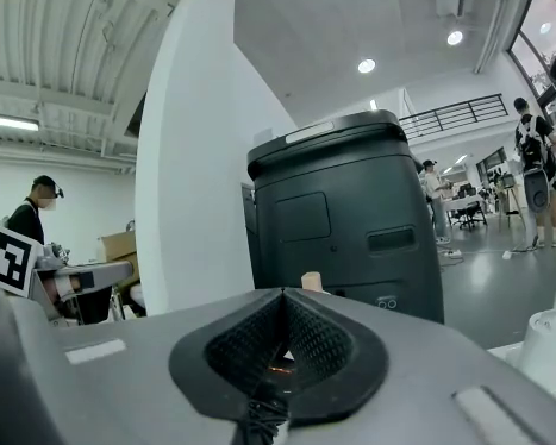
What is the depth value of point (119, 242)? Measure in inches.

46.2

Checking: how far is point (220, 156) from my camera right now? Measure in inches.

18.2

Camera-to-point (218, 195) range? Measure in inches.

17.6

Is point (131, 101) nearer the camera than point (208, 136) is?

no

